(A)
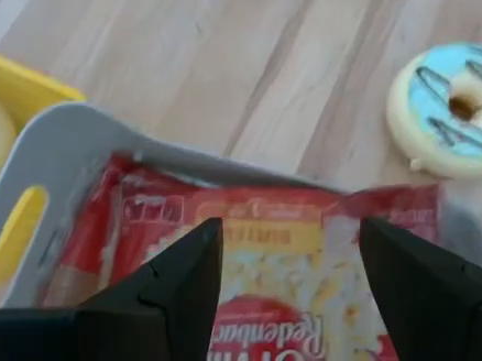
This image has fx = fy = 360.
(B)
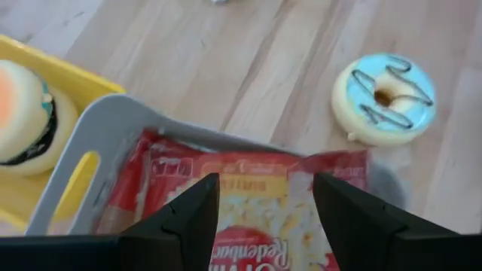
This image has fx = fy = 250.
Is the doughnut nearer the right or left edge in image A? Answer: right
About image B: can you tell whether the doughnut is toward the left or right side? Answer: right
